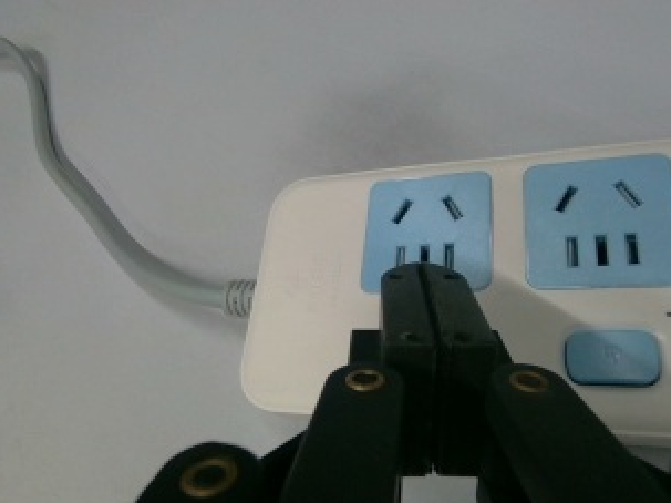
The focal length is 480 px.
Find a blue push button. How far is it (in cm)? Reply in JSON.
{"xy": [612, 357], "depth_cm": 10.1}
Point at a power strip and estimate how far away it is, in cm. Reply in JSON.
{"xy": [645, 253], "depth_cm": 10.7}
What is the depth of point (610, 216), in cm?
11.2
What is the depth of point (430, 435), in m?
0.076
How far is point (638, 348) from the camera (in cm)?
10.0
